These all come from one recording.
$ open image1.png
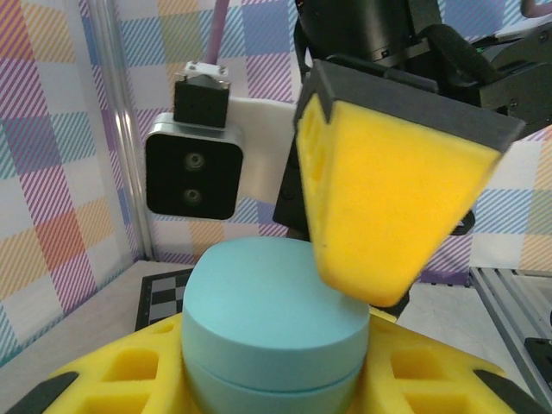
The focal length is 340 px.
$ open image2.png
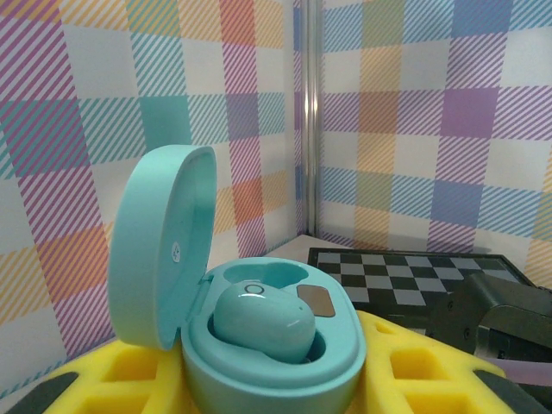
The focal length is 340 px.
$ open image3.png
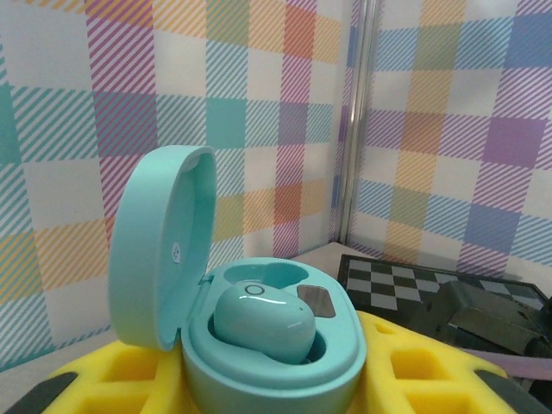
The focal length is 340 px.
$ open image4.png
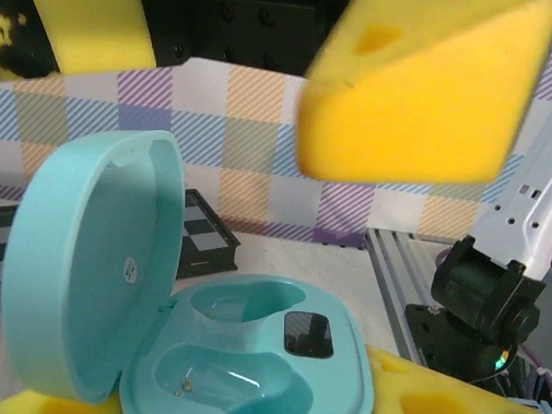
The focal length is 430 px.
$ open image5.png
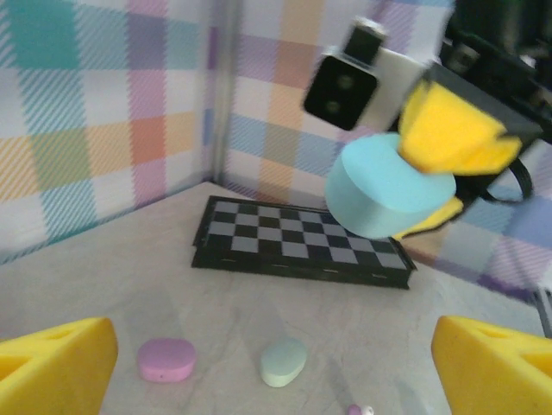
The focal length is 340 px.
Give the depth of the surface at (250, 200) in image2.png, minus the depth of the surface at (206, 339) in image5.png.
326 millimetres

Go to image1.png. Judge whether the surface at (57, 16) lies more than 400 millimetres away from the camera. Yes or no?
yes

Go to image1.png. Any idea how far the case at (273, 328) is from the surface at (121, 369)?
32 millimetres

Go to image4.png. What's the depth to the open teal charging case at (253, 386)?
70 millimetres

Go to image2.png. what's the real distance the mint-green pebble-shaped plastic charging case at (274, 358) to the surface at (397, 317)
468 millimetres

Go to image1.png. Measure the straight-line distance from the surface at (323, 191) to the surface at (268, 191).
97 millimetres

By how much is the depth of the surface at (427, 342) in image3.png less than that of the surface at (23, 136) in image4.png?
637 millimetres

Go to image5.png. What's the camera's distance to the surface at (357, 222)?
131 millimetres

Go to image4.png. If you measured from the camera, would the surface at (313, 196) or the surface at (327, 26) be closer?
the surface at (327, 26)

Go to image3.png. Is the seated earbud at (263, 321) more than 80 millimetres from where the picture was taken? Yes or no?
no

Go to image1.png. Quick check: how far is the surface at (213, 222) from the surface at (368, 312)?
752 millimetres

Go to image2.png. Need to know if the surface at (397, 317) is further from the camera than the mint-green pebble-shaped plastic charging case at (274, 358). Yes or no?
yes

